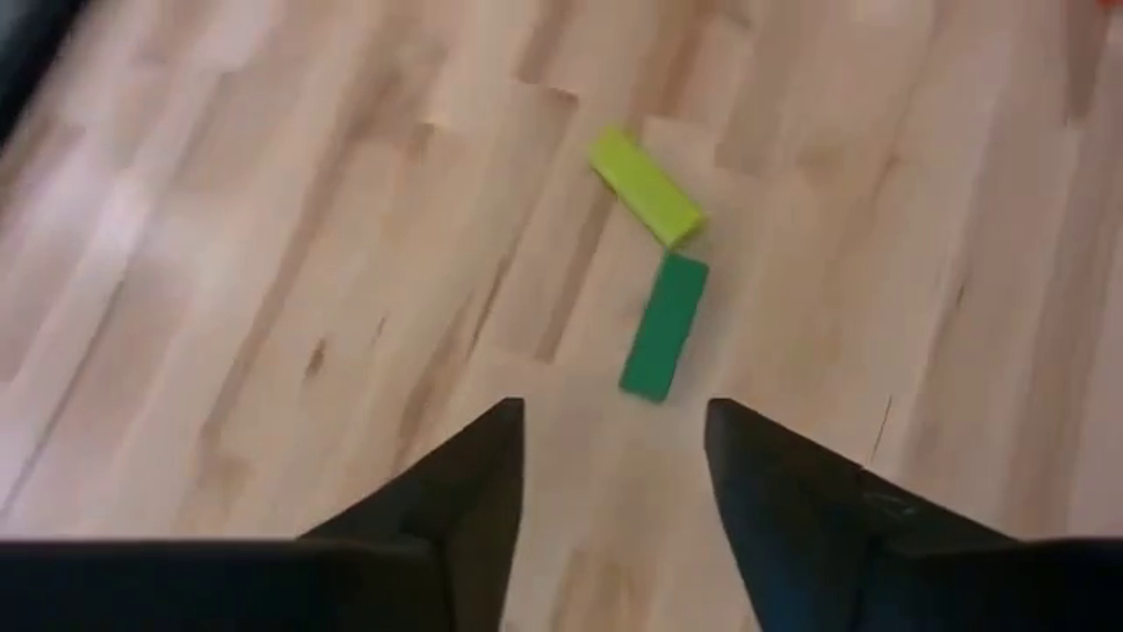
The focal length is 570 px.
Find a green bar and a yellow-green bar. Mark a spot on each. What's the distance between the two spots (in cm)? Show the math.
Green bar: at (665, 325), depth ~ 29.0 cm
Yellow-green bar: at (648, 183), depth ~ 30.8 cm
Difference in the image plane ~ 7.7 cm
Depth difference = 30.8 - 29.0 = 1.8 cm
Distance = sqrt(difference in the image plane**2 + depth difference**2) = sqrt(7.7**2 + 1.8**2) = 7.9 cm
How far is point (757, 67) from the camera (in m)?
0.329
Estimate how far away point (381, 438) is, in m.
0.307
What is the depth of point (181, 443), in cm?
31.9
